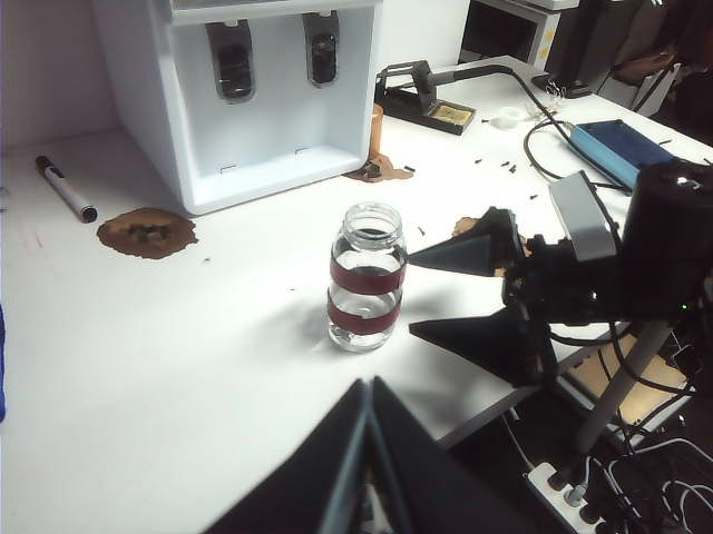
Work out which of the marker located at (64, 187) and the blue box located at (625, 146) is closer to the camera.
(a) the marker
(b) the blue box
-> (a) the marker
Need depth of the gray-black baffle located at (321, 50) from the camera.
(a) 30.7 centimetres
(b) 54.8 centimetres
-> (b) 54.8 centimetres
How wide does the hand have to open to take the bottle located at (365, 278)?
(a) 3.0 centimetres
(b) 1.5 centimetres
(c) 6.0 centimetres
(d) 12.1 centimetres
-> (c) 6.0 centimetres
